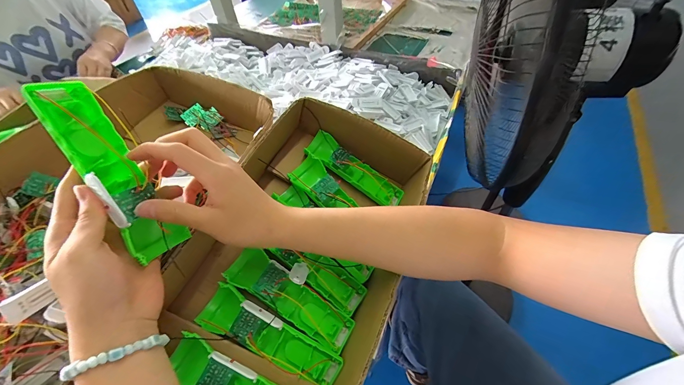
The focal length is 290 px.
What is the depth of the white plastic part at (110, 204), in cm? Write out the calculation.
Endpoints: (86, 173), (125, 228)
Real size ≈ 5.4 cm
Size in the image = √((125 − 86)² + (228 − 173)²) = 67 px
Depth = focal length × real size ÷ size in the image = 290 × 5.4 ÷ 67 = 23.4 cm
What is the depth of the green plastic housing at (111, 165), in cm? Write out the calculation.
Endpoints: (46, 82), (165, 252)
Real size ≈ 18.2 cm
Size in the image = √((165 − 46)² + (252 − 82)²) = 208 px
Depth = focal length × real size ÷ size in the image = 290 × 18.2 ÷ 208 = 25.4 cm
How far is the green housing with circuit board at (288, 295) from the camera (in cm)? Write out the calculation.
Endpoints: (235, 260), (349, 336)
Real size ≈ 16.0 cm
Size in the image = √((349 − 235)² + (336 − 260)²) = 137 px
Depth = focal length × real size ÷ size in the image = 290 × 16.0 ÷ 137 = 33.9 cm
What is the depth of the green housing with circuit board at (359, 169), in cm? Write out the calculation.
Endpoints: (312, 140), (400, 201)
Real size ≈ 16.1 cm
Size in the image = √((400 − 312)² + (201 − 140)²) = 107 px
Depth = focal length × real size ÷ size in the image = 290 × 16.1 ÷ 107 = 43.6 cm
